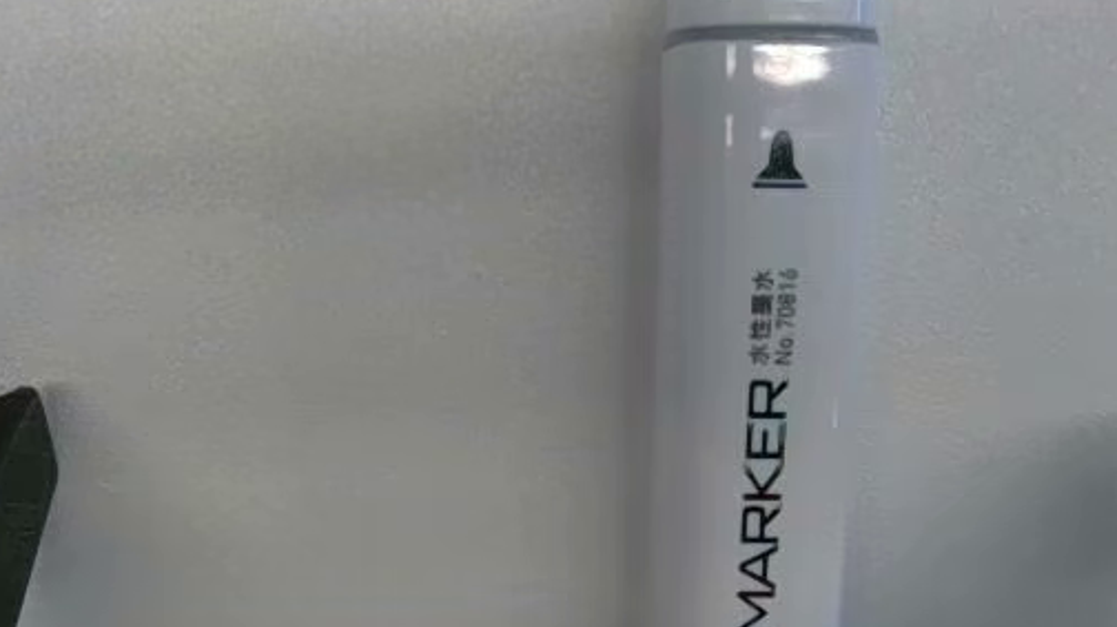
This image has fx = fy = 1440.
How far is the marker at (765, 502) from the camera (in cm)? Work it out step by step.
True size ~ 1.7 cm
Endpoints: (642, 498), (851, 506)
Size in the image = sqrt((851 - 642)**2 + (506 - 498)**2) = 209 px
Distance = focal length * true size / size in the image = 1440 * 1.7 / 209 = 11.7 cm
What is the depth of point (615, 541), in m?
0.12
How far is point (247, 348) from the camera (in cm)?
12.2
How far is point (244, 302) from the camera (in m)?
0.12
